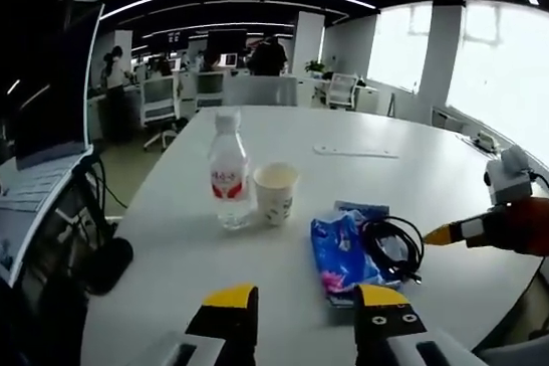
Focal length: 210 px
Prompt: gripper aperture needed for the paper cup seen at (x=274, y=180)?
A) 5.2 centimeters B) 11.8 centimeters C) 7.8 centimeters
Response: A)

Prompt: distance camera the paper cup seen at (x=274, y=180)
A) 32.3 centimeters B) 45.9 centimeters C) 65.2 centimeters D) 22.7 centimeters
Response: A)

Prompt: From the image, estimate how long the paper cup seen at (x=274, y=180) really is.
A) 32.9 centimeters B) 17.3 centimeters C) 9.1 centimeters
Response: C)

